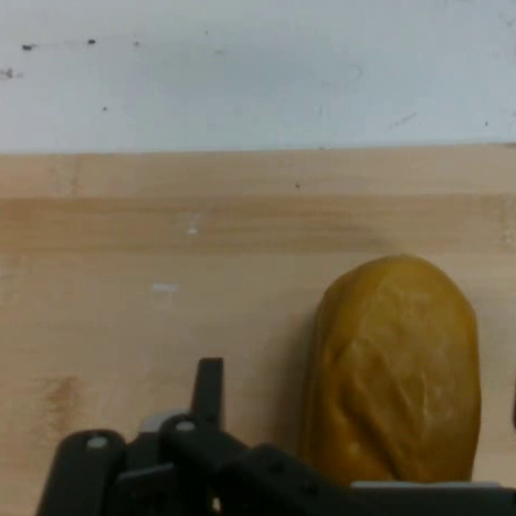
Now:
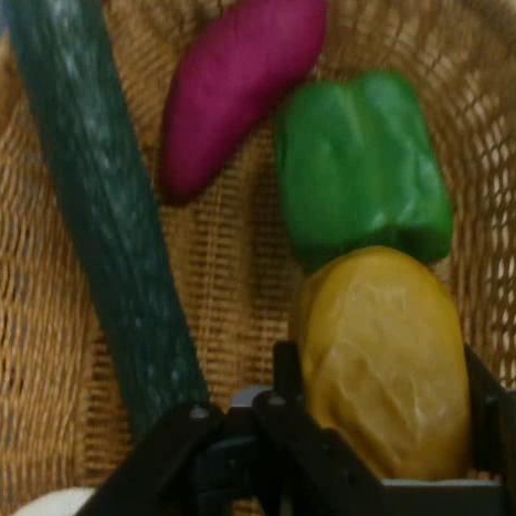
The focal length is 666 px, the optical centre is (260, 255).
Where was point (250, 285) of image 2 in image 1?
out of view
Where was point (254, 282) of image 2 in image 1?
out of view
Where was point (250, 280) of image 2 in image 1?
out of view
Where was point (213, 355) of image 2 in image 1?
out of view
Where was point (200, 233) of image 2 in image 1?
out of view
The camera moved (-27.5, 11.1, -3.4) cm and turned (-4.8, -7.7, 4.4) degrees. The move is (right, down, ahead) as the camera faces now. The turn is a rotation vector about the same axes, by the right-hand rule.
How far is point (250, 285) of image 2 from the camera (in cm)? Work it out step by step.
Same point in image 1: out of view, so can't triangulate
Estimated depth ~ 32.2 cm
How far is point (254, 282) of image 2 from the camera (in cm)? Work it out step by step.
Same point in image 1: out of view, so can't triangulate
Estimated depth ~ 32.2 cm
